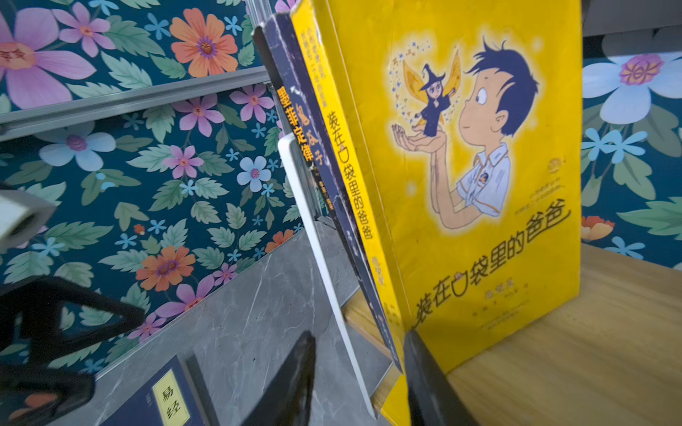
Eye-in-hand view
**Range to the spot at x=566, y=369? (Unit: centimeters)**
roughly 15.9 centimeters

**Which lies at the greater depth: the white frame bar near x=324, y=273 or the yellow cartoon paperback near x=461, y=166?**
the white frame bar

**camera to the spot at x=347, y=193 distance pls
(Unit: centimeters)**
roughly 12.2 centimeters

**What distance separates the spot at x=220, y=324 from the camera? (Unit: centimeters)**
roughly 47.8 centimeters

